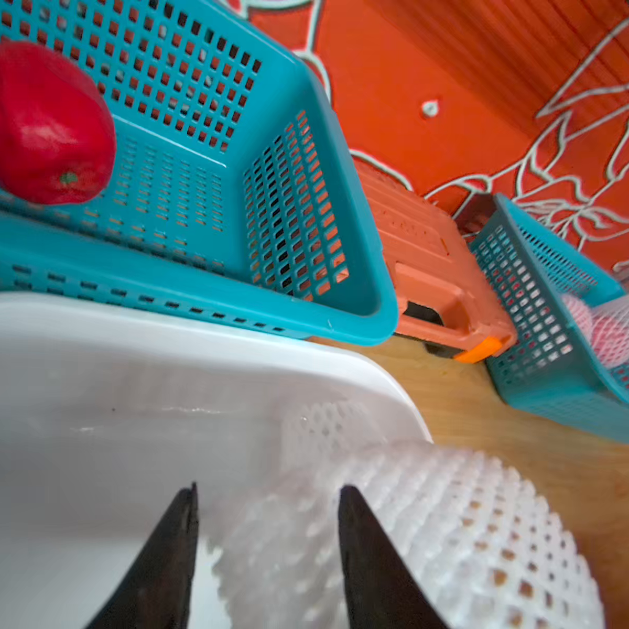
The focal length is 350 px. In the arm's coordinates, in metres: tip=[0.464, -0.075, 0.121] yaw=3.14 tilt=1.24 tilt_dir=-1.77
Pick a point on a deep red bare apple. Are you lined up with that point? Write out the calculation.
Deep red bare apple: at (38, 125)
Spot straight below the gripper: (160, 556)
Gap right in the picture: about -0.112 m
Gap up in the picture: about 0.150 m
Picture right, in the arm's axes = (cos(yaw), sin(yaw)) = (cos(3.14), sin(3.14)) = (-1.000, 0.002)
Picture up, in the arm's axes = (-sin(yaw), cos(yaw)) = (-0.002, -1.000)
Move = gap right * picture right + gap up * picture up = -0.112 * (-1.000, 0.002) + 0.150 * (-0.002, -1.000) = (0.112, -0.150) m
New position = tip + move = (0.464, -0.075) + (0.112, -0.150) = (0.576, -0.225) m
Length of the move = sqrt(0.112^2 + (-0.150)^2) = 0.187 m
Lined up (within 0.02 m)? 0.187 >= 0.02, so no
